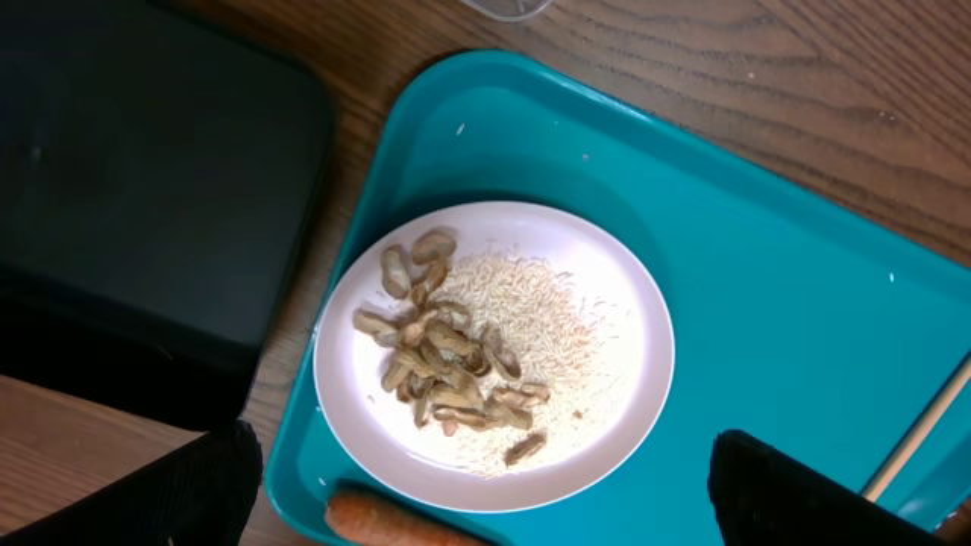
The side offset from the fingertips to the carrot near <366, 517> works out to 72 mm left.
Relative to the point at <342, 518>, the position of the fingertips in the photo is higher.
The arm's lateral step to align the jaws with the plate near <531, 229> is 22 mm right.
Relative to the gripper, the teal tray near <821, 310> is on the right.
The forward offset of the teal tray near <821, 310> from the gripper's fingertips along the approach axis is 166 mm.
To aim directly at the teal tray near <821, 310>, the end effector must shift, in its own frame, down.
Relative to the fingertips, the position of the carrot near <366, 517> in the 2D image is lower.
